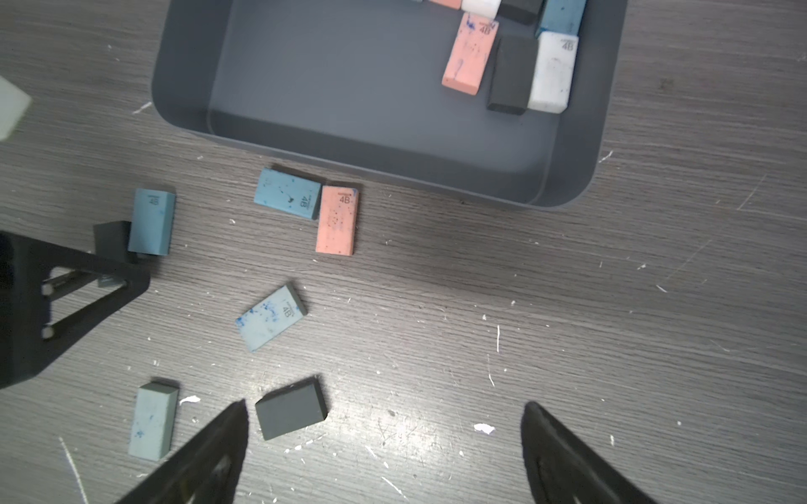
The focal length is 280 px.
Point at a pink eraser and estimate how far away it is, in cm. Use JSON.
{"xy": [463, 74], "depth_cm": 18.8}
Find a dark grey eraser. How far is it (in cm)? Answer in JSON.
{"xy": [290, 408], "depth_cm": 19.1}
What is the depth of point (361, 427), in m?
0.196
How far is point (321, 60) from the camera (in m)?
0.207
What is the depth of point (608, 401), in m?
0.185
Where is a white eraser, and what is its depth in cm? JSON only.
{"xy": [556, 44], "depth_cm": 18.6}
